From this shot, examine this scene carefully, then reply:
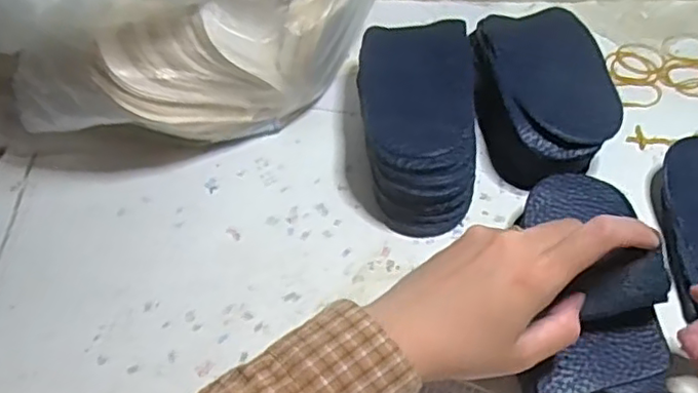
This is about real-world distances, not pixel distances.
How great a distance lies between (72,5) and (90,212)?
5.32 inches

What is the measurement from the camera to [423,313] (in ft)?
0.97

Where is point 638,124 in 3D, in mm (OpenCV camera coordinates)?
(226, -56, 487)

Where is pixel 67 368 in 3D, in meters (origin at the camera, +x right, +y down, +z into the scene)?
(-0.166, 0.103, 0.383)

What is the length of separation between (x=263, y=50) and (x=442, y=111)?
0.414 feet

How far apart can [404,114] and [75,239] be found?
0.24 meters

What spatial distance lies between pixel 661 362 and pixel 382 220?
0.20m

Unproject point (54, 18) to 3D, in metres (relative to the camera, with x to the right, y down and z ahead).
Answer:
(-0.181, -0.109, 0.421)

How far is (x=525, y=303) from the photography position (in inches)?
11.41

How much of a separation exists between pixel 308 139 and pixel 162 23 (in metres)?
0.14

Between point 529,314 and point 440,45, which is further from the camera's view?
point 440,45

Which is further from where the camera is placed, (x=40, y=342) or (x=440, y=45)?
(x=440, y=45)

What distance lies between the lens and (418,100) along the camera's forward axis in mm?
428

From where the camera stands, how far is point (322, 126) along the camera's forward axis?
0.50 metres

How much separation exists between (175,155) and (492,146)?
0.24 m

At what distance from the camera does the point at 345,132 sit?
0.50 metres

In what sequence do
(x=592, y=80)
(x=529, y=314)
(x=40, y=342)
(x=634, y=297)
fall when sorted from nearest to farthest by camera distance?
(x=529, y=314)
(x=634, y=297)
(x=40, y=342)
(x=592, y=80)

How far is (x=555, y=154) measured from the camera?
1.357 feet

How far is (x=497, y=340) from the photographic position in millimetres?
292

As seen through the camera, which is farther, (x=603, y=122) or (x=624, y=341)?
(x=603, y=122)

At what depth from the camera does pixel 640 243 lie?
11.56 inches

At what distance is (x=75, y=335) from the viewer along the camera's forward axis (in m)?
0.40

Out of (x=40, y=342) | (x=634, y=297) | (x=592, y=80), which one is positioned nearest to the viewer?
(x=634, y=297)
